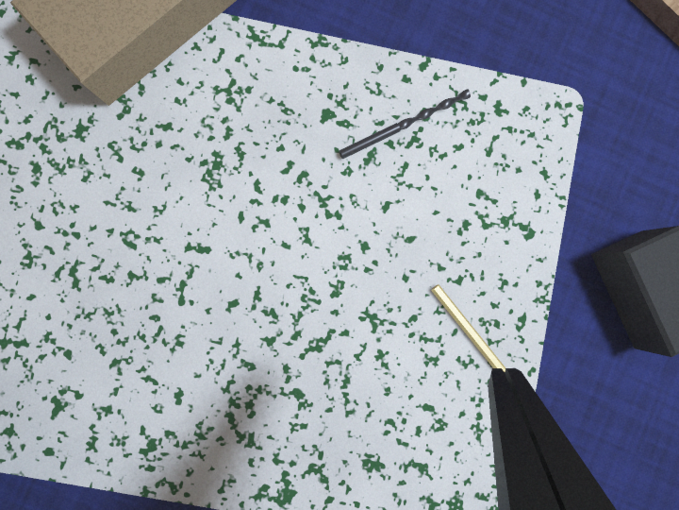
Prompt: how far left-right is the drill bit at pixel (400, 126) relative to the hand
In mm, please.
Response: 7 millimeters left or so.

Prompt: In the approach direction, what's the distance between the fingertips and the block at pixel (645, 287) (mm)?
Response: About 74 millimeters along the axis.

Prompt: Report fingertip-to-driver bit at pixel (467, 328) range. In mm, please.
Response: 103 millimeters.

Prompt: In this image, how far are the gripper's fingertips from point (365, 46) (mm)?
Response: My estimate: 162 millimeters.

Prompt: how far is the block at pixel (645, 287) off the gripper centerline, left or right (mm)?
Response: 86 millimeters right to line up with the block at pixel (645, 287).

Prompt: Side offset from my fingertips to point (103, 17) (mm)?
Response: Close to 123 millimeters left.

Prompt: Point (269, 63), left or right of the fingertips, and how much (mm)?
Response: 64 millimeters left to line up with point (269, 63).

